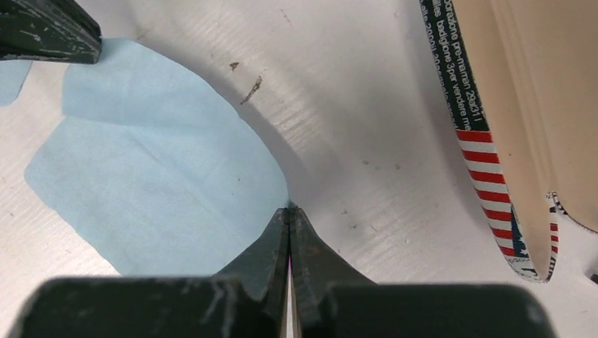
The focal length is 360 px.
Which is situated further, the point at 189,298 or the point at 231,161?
the point at 231,161

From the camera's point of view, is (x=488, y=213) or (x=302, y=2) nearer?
(x=488, y=213)

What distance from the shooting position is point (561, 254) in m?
0.18

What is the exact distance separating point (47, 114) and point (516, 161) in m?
0.25

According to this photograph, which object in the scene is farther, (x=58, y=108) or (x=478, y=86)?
(x=58, y=108)

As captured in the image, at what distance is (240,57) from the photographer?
0.612ft

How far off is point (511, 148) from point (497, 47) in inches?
1.96

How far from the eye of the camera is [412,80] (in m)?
0.18

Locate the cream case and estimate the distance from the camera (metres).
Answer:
(577, 96), 0.175 metres

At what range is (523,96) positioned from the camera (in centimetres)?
17.5

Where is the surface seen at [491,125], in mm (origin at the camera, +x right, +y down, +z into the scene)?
(70, -16, 131)

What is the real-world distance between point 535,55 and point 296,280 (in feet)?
0.56

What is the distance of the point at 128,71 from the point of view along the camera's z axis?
18.0 centimetres

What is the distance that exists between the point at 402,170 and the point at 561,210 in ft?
0.26

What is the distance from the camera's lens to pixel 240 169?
0.19m

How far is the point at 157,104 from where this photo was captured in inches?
7.26

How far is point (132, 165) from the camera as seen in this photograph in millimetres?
199

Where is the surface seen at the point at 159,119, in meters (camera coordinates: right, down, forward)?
(-0.075, -0.026, 0.189)
